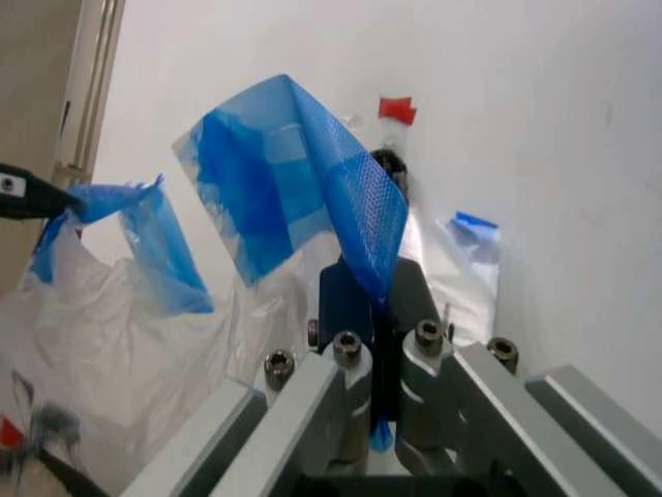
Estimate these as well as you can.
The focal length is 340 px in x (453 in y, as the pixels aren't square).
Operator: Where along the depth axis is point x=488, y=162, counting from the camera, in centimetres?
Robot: 44.2 centimetres.
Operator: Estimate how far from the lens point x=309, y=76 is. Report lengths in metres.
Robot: 0.588 metres.
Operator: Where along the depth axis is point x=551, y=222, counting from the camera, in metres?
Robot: 0.402 metres.
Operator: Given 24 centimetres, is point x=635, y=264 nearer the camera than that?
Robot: No.
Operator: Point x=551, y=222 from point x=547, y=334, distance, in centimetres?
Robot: 10.1 centimetres.
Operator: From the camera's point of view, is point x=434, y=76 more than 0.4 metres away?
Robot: Yes.
